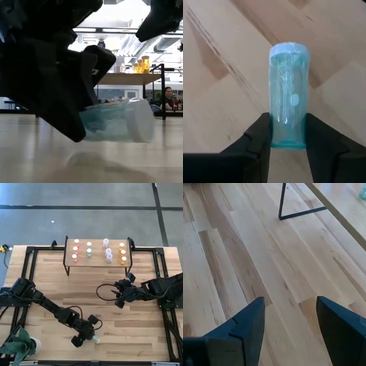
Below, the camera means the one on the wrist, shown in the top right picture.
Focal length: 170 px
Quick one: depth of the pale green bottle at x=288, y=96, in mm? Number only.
101
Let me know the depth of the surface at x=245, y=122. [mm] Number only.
127
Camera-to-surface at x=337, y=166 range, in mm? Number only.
61
